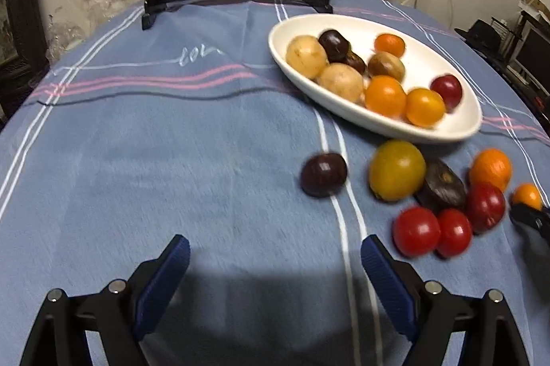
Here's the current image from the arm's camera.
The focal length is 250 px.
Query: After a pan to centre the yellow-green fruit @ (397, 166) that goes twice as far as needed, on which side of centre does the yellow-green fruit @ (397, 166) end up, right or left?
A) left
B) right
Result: A)
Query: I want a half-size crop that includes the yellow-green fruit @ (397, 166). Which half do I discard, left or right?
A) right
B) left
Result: B)
